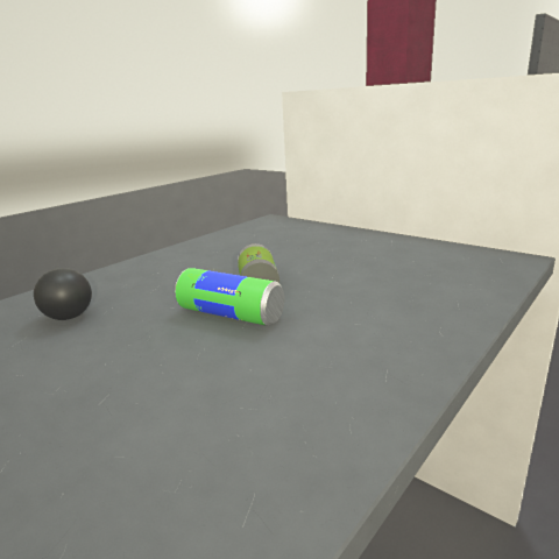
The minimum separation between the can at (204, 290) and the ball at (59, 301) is 10.9 centimeters.
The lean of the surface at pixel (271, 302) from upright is 1°.
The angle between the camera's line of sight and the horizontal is 22°.
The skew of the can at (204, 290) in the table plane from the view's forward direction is 60°.
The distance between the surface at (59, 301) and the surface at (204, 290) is 17.3 centimeters.
